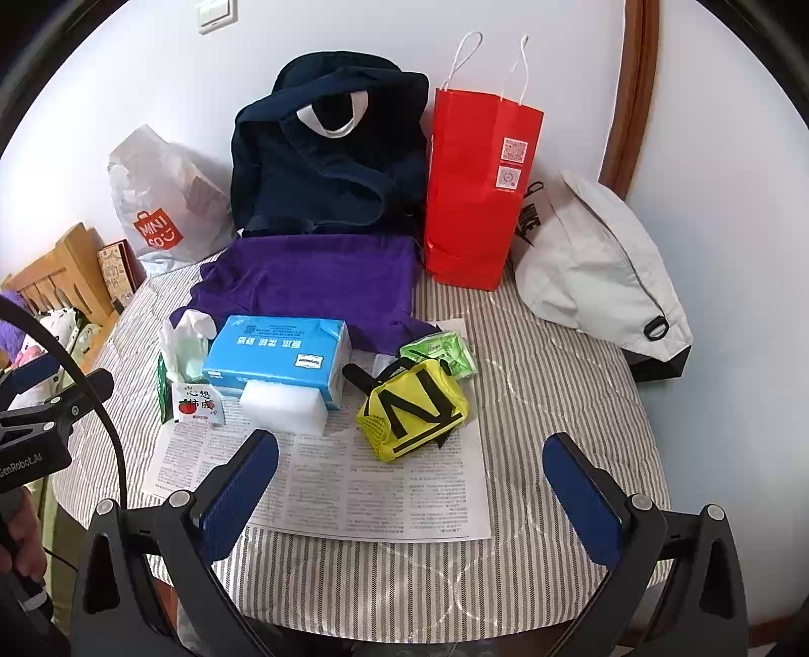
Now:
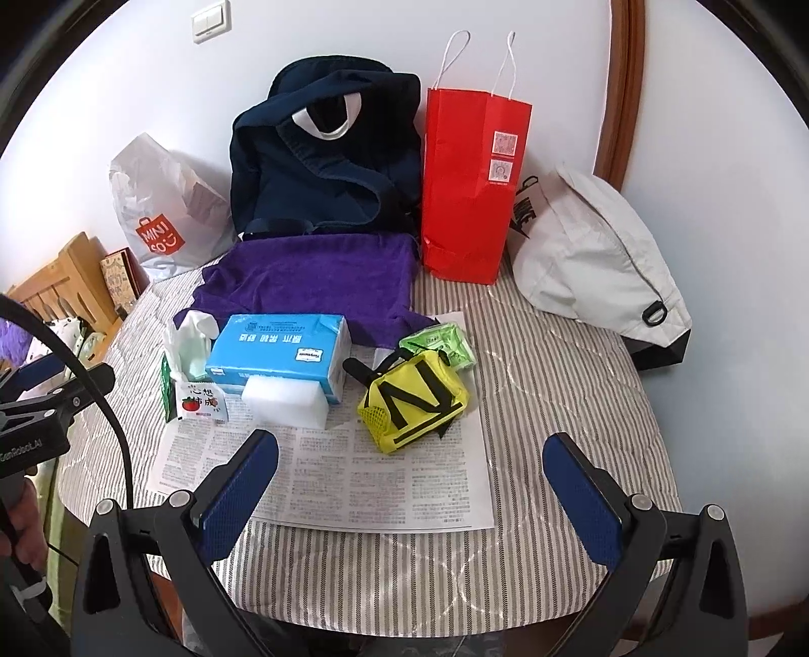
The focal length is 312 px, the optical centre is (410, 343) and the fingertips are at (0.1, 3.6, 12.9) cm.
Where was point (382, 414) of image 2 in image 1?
[381, 423]
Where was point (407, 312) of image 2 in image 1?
[408, 318]
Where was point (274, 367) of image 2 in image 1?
[273, 372]
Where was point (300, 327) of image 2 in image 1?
[300, 332]
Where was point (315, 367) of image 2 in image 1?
[315, 373]
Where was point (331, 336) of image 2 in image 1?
[331, 342]
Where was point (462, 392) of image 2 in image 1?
[462, 403]
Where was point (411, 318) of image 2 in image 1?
[413, 324]
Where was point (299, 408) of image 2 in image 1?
[297, 414]
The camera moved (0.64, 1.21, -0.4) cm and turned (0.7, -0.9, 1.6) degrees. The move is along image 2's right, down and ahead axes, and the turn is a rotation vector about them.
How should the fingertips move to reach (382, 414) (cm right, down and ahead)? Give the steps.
In image 1: (381, 423)
Lens distortion: small
Without the rotation = (381, 423) rotated by (-0.7, 0.9, -1.6) degrees = (388, 428)
Disparity in y = 428 - 414 = 14 px
Pixels from centre = 428 - 343 = 85 px
Depth = (focal length · move down - pixels from centre · move ahead) / disparity = (312 · 1.21 - 85 · (-0.4)) / 14 = (377.52 - (-34)) / 14 = 411.52 / 14 = 29.4 cm
Right of the camera = (x - centre x) · depth / focal length = (382 - 410) · 29.4 / 312 = -2.6 cm
Down from the camera = (y - centre y) · depth / focal length = (414 - 343) · 29.4 / 312 = 6.7 cm
Offset = (right, down, depth) - fingertips = (-2.6, 6.7, 29.4) - (0.1, 3.6, 12.9) = (-2.7, 3.1, 16.5) cm
Between the fingers? no
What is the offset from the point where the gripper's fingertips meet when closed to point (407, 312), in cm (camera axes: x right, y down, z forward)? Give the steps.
In image 1: (408, 318)
Lens distortion: small
Without the rotation = (408, 318) rotated by (-0.7, 0.9, -1.6) degrees = (412, 322)
Disparity in y = 322 - 312 = 10 px
Pixels from centre = 322 - 343 = -21 px
Depth = (focal length · move down - pixels from centre · move ahead) / disparity = (312 · 1.21 - (-21) · (-0.4)) / 10 = (377.52 - 8.4) / 10 = 369.12 / 10 = 36.9 cm
Right of the camera = (x - centre x) · depth / focal length = (407 - 410) · 36.9 / 312 = -0.4 cm
Down from the camera = (y - centre y) · depth / focal length = (312 - 343) · 36.9 / 312 = -3.7 cm
Offset = (right, down, depth) - fingertips = (-0.4, -3.7, 36.9) - (0.1, 3.6, 12.9) = (-0.5, -7.3, 24.0) cm
Between the fingers? no
